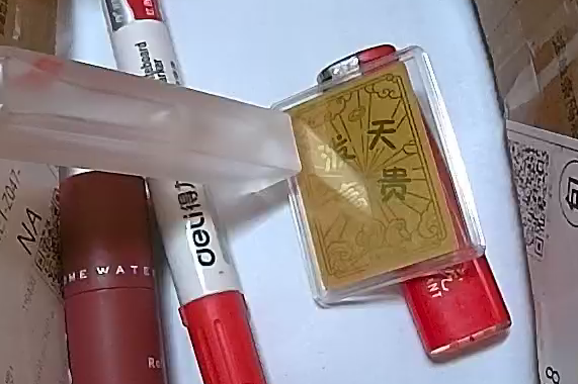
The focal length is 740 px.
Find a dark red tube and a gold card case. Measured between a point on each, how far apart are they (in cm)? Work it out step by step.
Dark red tube: pixel (118, 358), depth ≈ 18.6 cm
Gold card case: pixel (381, 188), depth ≈ 19.4 cm
Offset in the image plane ≈ 8.2 cm
Depth offset = 19.4 - 18.6 = 0.8 cm
Straight-line distance = √(offset in the image plane² + depth offset²) = √(8.2² + 0.8²) = 8.2 cm
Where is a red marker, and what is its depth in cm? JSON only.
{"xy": [194, 218], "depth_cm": 19.6}
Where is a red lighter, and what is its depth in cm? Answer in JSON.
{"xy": [458, 298], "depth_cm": 19.3}
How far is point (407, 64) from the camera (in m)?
0.198
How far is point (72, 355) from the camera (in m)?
0.190
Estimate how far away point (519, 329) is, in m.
0.198
